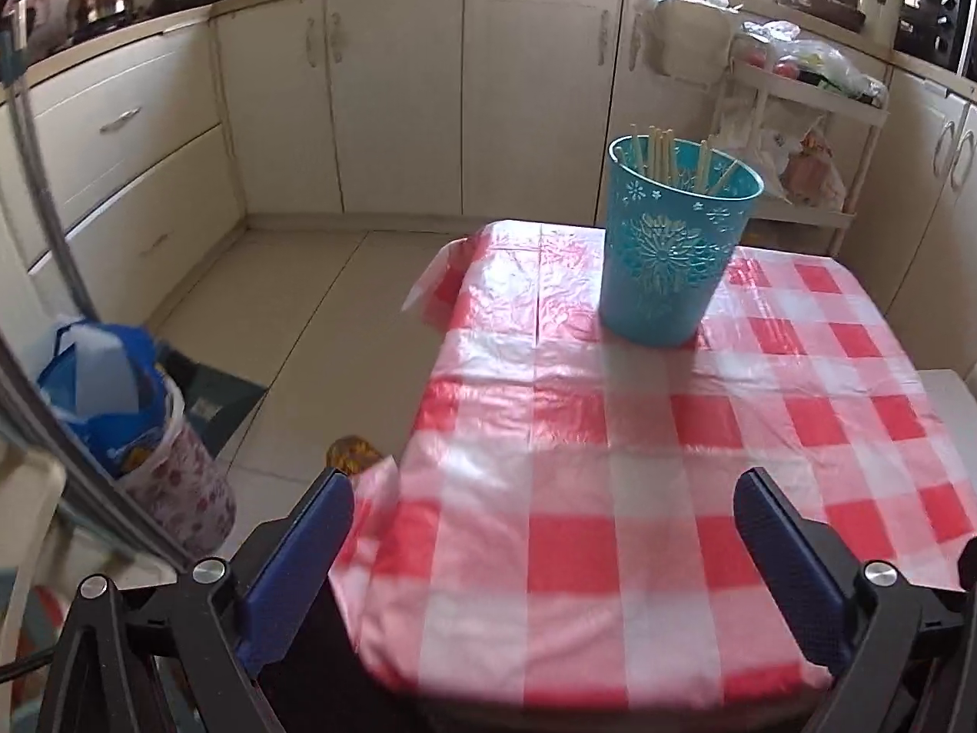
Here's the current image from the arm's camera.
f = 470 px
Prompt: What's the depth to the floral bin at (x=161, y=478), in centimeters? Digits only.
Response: 47.4

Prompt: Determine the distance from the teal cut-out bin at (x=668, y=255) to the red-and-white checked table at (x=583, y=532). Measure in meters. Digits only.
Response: 0.210

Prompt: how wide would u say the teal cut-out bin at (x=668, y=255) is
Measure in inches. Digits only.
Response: 4.3

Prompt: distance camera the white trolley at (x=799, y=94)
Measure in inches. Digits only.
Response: 29.4

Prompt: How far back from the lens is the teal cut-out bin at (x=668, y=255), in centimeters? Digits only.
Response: 35.0

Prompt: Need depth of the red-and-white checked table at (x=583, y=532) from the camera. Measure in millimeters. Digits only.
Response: 282

